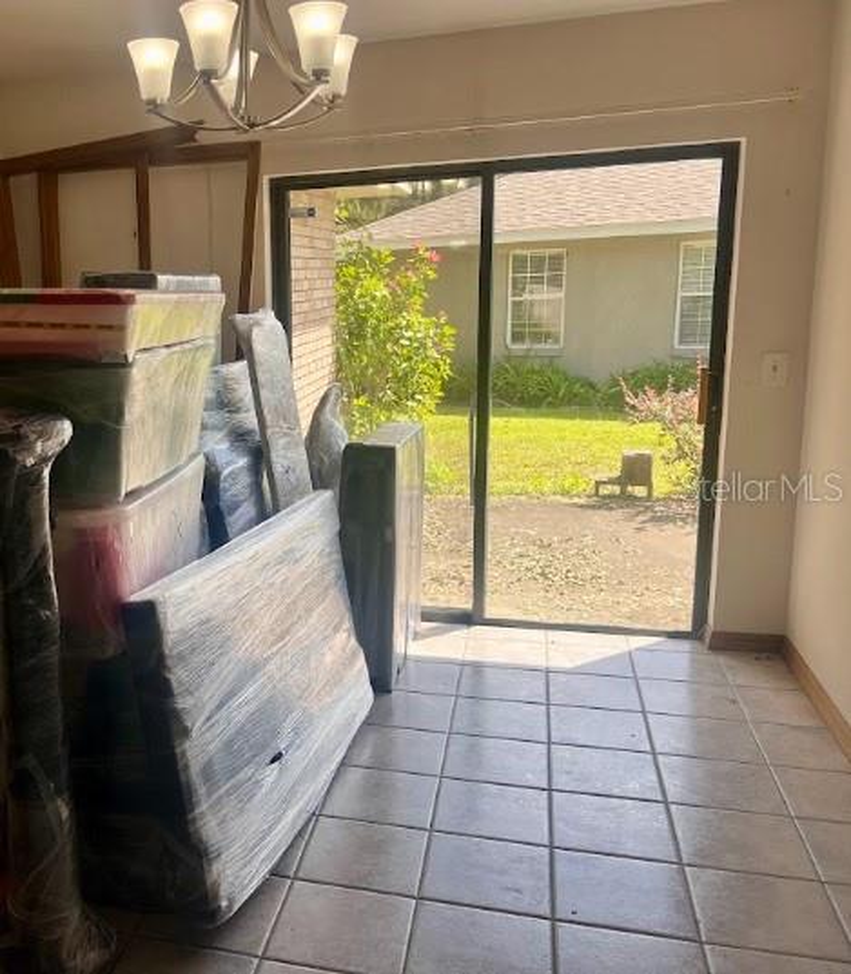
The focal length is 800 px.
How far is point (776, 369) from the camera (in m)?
3.07
